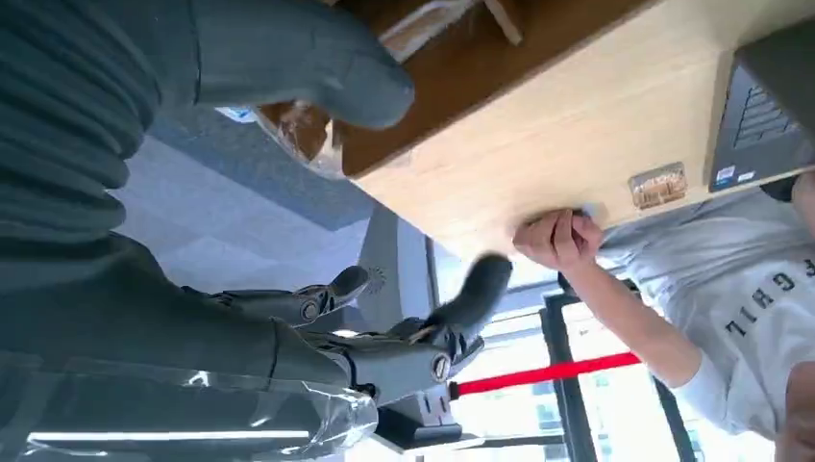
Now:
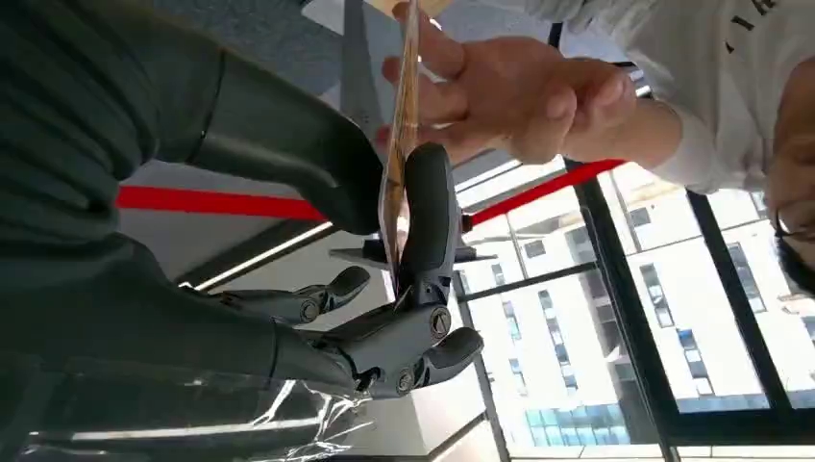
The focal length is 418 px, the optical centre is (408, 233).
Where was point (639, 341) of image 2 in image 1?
out of view
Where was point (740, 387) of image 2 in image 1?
out of view
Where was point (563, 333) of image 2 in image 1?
out of view
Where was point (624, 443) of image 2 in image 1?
out of view
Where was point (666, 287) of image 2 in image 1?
out of view
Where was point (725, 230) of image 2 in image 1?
[690, 428]
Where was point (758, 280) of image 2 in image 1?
out of view
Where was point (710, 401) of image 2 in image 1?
out of view
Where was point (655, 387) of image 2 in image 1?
out of view
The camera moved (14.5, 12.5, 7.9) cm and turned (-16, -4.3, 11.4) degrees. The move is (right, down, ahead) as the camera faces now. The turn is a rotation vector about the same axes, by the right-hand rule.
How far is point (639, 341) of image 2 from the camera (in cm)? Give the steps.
Same point in image 1: out of view, so can't triangulate
Depth by eye ≈ 297.8 cm
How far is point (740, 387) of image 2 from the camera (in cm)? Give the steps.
Same point in image 1: out of view, so can't triangulate
Depth by eye ≈ 267.1 cm
